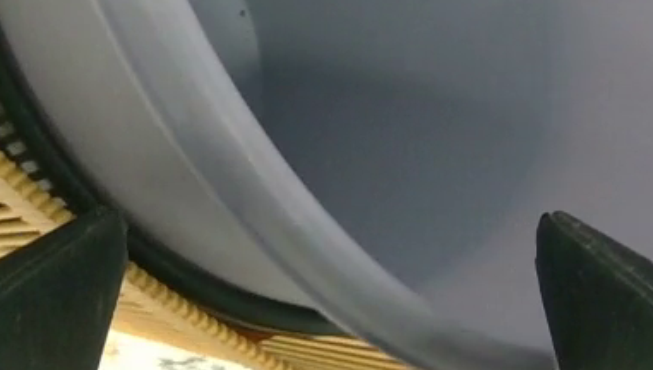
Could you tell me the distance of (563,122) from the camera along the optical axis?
10.13 inches

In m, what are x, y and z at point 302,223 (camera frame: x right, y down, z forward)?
(-0.003, 0.005, 0.099)

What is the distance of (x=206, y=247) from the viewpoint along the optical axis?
0.15 m

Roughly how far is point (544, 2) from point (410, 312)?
0.629 feet

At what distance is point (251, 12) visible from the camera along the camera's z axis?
386 mm

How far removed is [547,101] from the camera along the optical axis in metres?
0.27

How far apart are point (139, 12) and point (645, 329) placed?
0.259 feet

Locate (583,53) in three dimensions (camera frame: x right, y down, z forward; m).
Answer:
(0.092, -0.047, 0.257)

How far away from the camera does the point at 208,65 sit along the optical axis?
0.09 m

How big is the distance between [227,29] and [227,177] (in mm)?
307

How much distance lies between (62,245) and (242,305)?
5.8 centimetres

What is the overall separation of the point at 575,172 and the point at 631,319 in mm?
148

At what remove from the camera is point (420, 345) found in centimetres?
11.7

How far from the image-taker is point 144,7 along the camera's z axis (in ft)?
0.29

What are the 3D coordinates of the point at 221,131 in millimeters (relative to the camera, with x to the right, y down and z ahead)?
(-13, -7, 93)

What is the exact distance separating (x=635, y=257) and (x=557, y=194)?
134mm

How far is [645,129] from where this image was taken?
234mm

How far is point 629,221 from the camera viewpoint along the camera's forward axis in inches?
8.72
